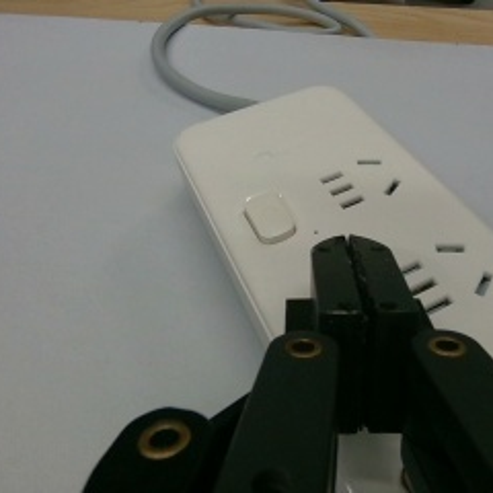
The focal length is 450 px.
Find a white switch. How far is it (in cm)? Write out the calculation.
Pixel: (268, 210)
Endpoints: (251, 226), (288, 208)
Size in the image = √((288 − 251)² + (226 − 208)²) = 41 px
Physical size ≈ 1.2 cm
Distance from the camera = focal length × physical size / size in the image = 450 × 1.2 / 41 = 13.2 cm
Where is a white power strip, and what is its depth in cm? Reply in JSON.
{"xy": [300, 173], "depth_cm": 14.4}
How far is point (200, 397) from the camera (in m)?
0.129
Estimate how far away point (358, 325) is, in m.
0.074
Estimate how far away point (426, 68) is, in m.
0.236
